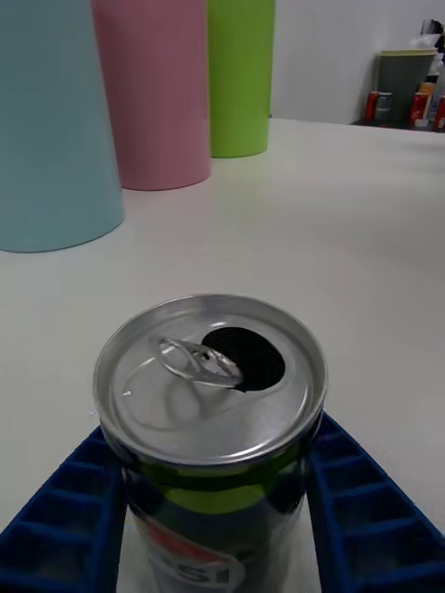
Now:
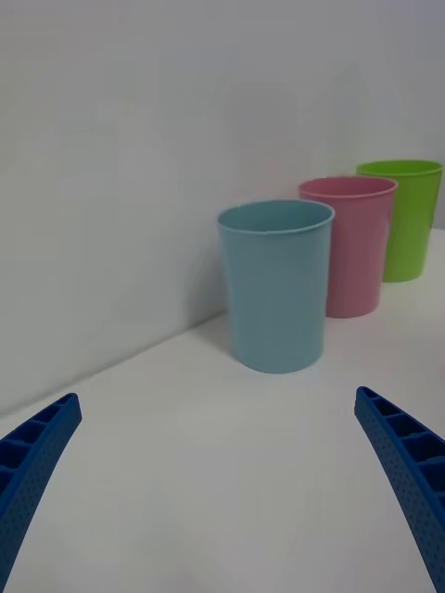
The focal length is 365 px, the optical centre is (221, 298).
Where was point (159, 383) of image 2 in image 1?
out of view
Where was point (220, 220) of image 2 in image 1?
out of view
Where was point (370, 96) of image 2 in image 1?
out of view
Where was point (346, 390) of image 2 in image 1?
[140, 259]
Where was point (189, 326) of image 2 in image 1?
out of view
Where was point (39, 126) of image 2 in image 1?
out of view
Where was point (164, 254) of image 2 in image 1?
out of view
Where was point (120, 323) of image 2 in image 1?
out of view
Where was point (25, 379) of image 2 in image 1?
out of view
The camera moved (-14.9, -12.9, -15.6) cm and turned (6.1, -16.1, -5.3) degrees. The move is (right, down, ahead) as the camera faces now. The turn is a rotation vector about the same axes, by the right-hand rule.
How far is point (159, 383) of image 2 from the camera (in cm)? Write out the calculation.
Same point in image 1: out of view, so can't triangulate
Estimated depth ~ 55.8 cm
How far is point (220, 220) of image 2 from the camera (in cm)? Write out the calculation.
Same point in image 1: out of view, so can't triangulate
Estimated depth ~ 53.2 cm
